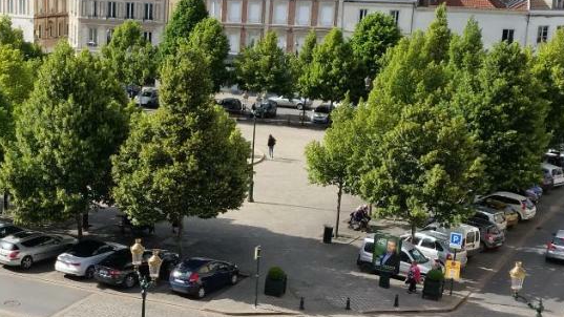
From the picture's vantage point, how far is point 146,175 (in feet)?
119

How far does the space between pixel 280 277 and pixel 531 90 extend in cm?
1757

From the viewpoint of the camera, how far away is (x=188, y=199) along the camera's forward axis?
36750mm

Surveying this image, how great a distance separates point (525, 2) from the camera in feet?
262

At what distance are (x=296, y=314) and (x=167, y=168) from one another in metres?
6.92

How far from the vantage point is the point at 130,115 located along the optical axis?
39836 millimetres

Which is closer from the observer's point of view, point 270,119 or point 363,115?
point 363,115

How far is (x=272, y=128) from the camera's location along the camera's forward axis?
71.5 meters

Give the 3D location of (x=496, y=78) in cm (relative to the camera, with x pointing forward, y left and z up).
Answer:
(4676, -923, 348)

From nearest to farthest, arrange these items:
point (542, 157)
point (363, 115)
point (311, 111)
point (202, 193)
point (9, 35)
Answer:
point (202, 193)
point (363, 115)
point (542, 157)
point (9, 35)
point (311, 111)

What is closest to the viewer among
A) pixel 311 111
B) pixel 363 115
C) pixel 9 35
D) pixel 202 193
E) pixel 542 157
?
pixel 202 193

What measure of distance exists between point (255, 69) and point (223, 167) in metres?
36.1

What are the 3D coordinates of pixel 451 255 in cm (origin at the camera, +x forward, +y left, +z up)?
(3942, -622, -365)

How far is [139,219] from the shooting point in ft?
122

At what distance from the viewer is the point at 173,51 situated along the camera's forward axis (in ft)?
245

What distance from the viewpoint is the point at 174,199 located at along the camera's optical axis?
119 ft

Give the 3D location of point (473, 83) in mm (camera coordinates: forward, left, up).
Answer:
(48101, -8490, 3358)

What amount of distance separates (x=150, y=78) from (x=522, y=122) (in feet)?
117

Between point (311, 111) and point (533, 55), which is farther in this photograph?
point (311, 111)

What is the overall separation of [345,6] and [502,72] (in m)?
35.4

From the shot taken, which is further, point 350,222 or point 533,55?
point 533,55

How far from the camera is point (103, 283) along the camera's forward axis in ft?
117

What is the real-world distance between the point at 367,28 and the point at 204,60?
3813 centimetres
